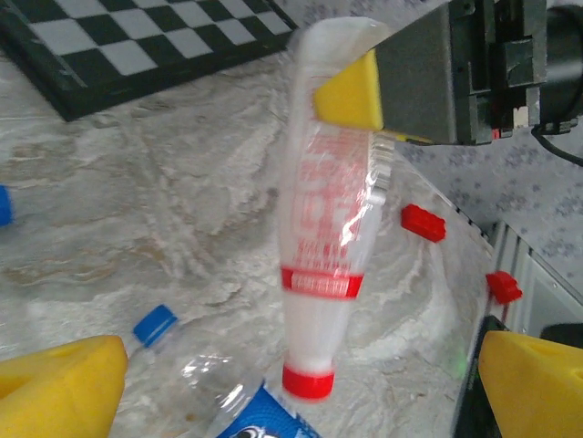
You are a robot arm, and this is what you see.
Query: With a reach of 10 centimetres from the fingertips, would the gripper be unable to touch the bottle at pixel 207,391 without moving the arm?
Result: Yes.
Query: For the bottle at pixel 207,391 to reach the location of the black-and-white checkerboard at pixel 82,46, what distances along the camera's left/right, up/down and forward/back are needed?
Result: Left: 13.4 centimetres / up: 30.9 centimetres / forward: 5.1 centimetres.
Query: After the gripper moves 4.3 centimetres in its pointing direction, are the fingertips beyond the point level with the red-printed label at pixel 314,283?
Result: No.
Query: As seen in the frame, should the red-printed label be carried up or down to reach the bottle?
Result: Down.
